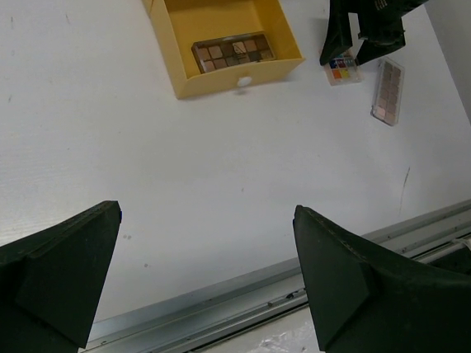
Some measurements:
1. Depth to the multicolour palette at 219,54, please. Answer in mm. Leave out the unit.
478
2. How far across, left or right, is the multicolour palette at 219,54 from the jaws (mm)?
right by 5
